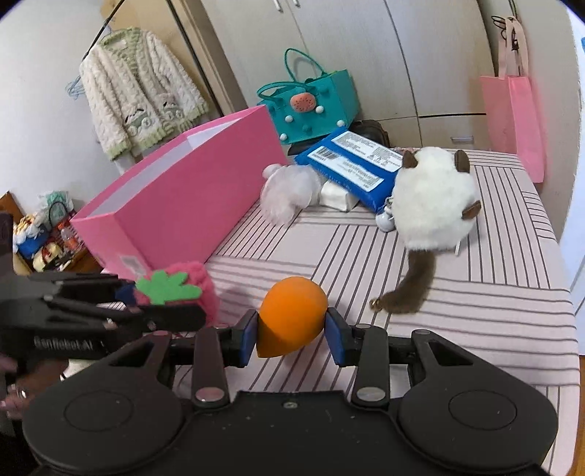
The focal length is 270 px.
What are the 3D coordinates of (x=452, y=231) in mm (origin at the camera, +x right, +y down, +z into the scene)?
(117, -16, 170)

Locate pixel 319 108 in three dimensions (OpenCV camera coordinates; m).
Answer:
(0.099, -0.486, 0.813)

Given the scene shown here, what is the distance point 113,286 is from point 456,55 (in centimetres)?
112.7

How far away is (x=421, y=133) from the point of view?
90.4 centimetres

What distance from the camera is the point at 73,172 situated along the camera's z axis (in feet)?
4.021

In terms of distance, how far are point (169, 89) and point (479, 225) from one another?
1.388 m

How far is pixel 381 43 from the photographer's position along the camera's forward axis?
71.8 cm

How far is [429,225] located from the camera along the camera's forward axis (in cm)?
17.2

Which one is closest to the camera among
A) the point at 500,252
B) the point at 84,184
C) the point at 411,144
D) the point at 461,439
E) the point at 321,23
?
the point at 461,439

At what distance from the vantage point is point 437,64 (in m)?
0.689

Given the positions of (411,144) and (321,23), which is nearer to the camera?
(321,23)

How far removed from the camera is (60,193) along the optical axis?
3.643 ft

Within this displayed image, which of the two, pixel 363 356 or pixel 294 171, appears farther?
pixel 294 171

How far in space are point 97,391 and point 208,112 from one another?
148.6 cm

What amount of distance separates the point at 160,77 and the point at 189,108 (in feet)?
0.778

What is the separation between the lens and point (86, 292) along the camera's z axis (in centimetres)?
16.6

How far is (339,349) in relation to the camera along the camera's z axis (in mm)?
102

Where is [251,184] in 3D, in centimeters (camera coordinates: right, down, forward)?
(-5.0, -9.4, 35.6)

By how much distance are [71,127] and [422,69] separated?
1.869 m

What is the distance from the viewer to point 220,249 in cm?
30.2

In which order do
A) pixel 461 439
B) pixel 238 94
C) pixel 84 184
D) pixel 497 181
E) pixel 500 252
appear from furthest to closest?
pixel 84 184
pixel 238 94
pixel 497 181
pixel 500 252
pixel 461 439

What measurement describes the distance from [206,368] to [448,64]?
1.103 meters

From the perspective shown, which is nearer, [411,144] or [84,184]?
[411,144]
